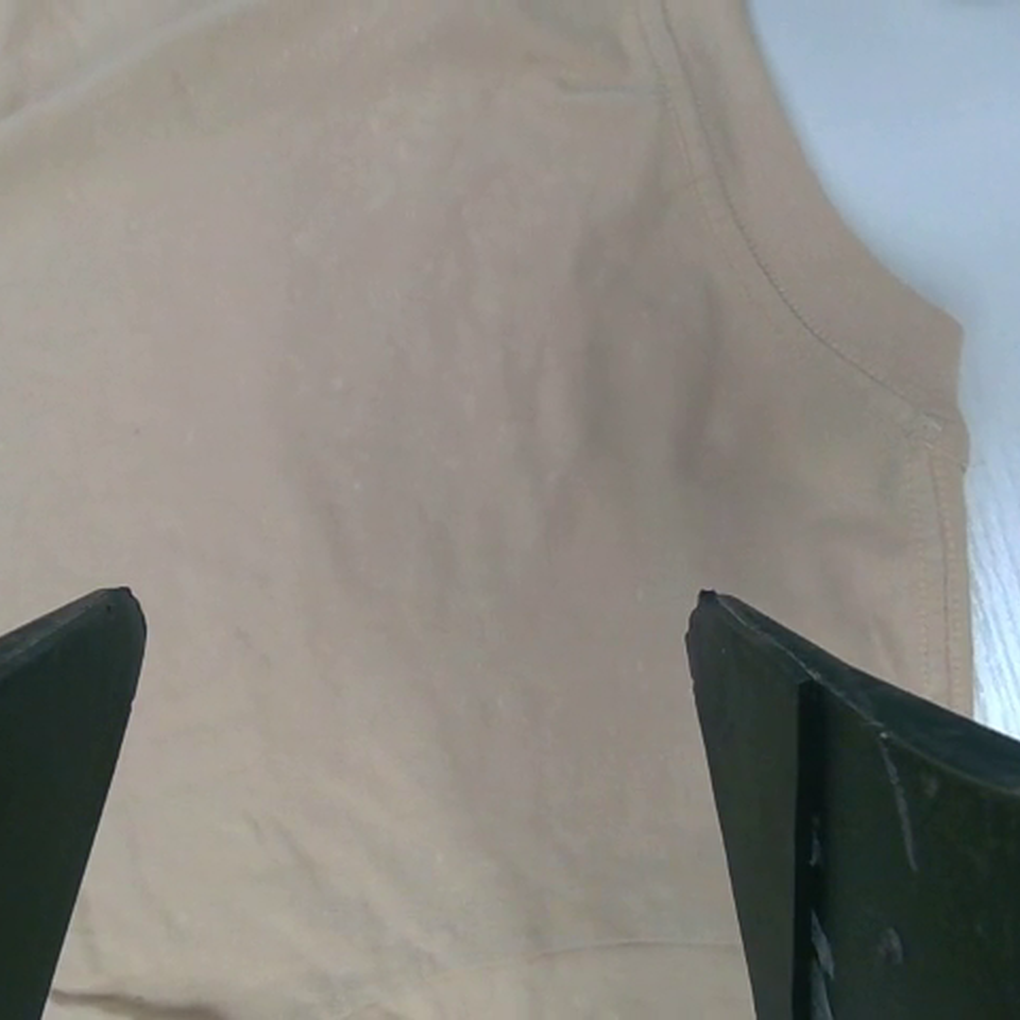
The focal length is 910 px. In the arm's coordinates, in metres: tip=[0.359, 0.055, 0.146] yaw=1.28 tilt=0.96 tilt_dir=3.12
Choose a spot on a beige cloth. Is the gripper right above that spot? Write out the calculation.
Beige cloth: at (351, 319)
Spot straight below the gripper: (583, 576)
Offset right in the image ≈ -0.075 m
Offset up in the image ≈ 0.083 m
Image right, in the arm's axes = (cos(yaw), sin(yaw)) = (cos(1.28), sin(1.28)) = (0.287, 0.958)
Image up, in the arm's axes = (-sin(yaw), cos(yaw)) = (-0.958, 0.287)
Move = offset right × image right + offset up × image up = -0.075 × (0.287, 0.958) + 0.083 × (-0.958, 0.287) = (-0.101, -0.048) m
Target = tip + move = (0.359, 0.055) + (-0.101, -0.048) = (0.258, 0.007) m
Length of the move = √((-0.101)² + (-0.048)²) = 0.112 m
Lined up (within 0.02 m)? 0.112 ≥ 0.02, so no
